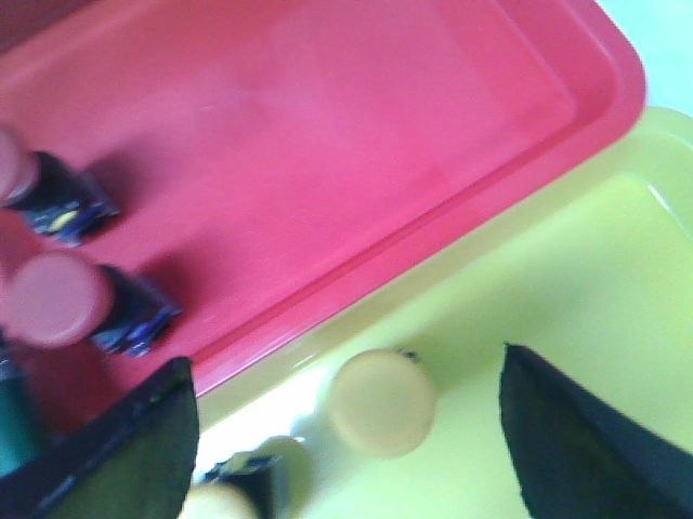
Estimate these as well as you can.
**Estimate the camera's range to the spot at (639, 238).**
262 millimeters.

**How far back from the lens is the spot at (213, 123)?**
295 millimeters.

**Find the distance between the spot at (545, 242) and the camera.**
266 millimeters.

